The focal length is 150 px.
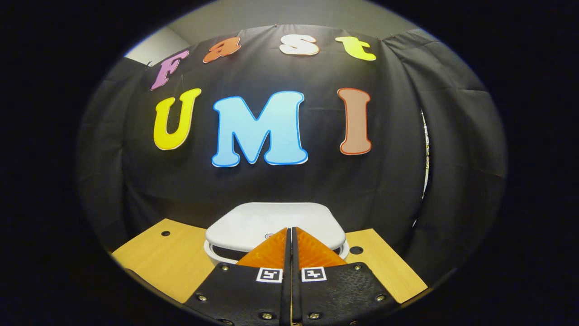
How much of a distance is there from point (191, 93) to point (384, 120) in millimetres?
850

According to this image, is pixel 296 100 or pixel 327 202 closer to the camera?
pixel 296 100

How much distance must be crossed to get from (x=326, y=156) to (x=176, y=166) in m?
0.640

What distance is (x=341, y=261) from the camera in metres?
0.078

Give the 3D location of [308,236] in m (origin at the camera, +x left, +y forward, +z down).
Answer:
(-0.017, 0.127, 0.078)

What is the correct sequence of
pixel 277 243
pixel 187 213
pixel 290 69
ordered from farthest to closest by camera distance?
pixel 187 213 > pixel 290 69 > pixel 277 243

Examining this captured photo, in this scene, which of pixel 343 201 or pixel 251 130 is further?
pixel 343 201

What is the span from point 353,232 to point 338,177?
0.356 meters

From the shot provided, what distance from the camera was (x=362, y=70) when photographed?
1.476 ft

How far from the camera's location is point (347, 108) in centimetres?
47.4

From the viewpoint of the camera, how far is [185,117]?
17.41 inches

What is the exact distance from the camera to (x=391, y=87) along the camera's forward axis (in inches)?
17.86

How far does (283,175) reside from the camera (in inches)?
20.08

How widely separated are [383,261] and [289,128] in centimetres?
65.8

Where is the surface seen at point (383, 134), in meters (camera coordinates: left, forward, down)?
(-0.401, 0.514, -0.159)

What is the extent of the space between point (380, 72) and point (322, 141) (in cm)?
52.9

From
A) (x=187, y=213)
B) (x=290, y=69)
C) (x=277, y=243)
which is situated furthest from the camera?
(x=187, y=213)

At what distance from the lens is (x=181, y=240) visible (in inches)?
16.24

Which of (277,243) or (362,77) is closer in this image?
(277,243)

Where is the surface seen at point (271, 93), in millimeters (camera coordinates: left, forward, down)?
(70, 459, -302)

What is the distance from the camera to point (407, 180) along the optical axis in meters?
0.507

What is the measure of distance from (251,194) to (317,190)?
25.3 cm

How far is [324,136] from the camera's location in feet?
1.611
